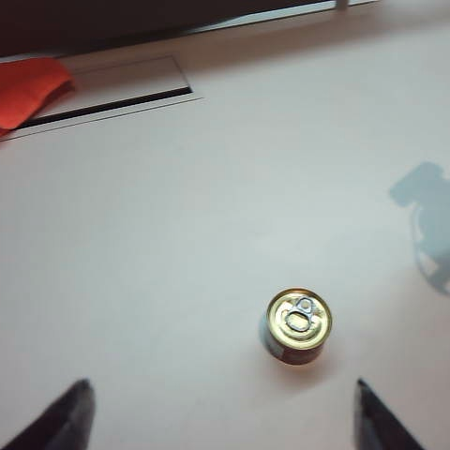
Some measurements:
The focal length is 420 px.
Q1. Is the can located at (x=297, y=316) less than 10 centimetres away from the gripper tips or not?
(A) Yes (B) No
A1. (B) No

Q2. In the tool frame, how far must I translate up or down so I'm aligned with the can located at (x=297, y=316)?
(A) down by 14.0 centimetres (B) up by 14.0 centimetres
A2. (A) down by 14.0 centimetres

